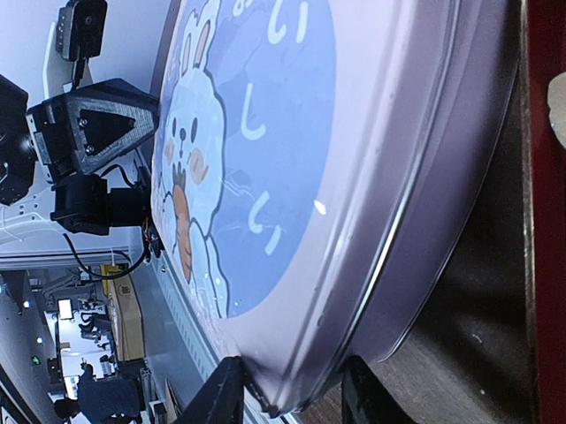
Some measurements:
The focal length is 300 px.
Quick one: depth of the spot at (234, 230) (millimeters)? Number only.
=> 98
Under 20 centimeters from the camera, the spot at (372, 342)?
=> Yes
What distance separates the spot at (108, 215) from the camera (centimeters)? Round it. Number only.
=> 40
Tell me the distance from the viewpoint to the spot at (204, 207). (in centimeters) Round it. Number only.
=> 12
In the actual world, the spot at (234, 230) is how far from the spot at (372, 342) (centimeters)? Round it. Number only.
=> 6
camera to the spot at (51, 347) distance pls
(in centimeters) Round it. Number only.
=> 261
